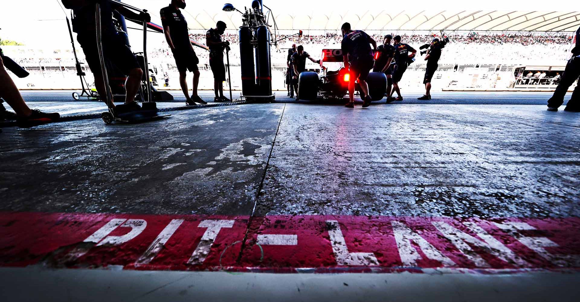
Relative to the camera, the metal pole at (146, 60) sits at a depth of 3.72 metres.
In the real world, the longest dimension of the metal pole at (146, 60) is about 1.25 metres.
The metal pole at (146, 60) has a width of 0.04 metres.
